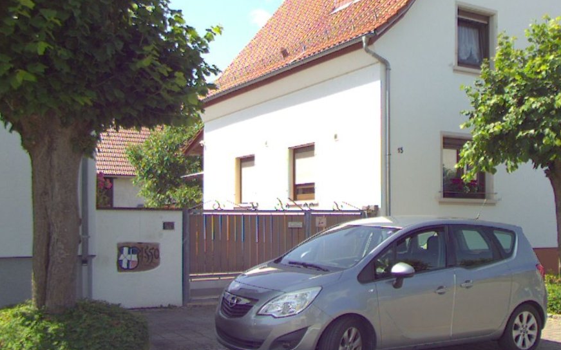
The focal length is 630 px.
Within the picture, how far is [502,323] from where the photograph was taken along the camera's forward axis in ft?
24.2

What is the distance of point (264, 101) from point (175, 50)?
1007 centimetres

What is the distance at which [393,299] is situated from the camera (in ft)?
21.5

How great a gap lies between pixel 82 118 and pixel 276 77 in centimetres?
1023

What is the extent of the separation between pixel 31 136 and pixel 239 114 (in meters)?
12.4

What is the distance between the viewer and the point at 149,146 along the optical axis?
2927 cm

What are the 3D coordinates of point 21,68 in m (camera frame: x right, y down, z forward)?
(-2.31, -0.91, 5.64)

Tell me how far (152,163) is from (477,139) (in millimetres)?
21649

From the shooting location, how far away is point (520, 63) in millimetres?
10575

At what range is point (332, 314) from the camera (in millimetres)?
6161

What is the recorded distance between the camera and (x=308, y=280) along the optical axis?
6073 millimetres

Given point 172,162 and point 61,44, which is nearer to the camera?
point 61,44

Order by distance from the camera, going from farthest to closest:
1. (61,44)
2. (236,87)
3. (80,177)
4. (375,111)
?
(236,87) → (375,111) → (80,177) → (61,44)

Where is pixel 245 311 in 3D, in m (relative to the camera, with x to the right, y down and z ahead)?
(-0.35, 1.28, 6.14)

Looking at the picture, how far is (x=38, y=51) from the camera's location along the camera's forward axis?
616 centimetres

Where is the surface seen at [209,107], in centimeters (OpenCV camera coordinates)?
(-226, -203, 2005)

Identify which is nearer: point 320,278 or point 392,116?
point 320,278

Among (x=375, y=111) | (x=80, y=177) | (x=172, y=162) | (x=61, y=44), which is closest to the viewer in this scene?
(x=61, y=44)

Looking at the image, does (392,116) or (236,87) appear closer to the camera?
(392,116)

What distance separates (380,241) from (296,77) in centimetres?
955

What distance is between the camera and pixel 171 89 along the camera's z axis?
7.02m

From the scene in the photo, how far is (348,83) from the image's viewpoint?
1409 cm

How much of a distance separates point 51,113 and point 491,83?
7.97 m
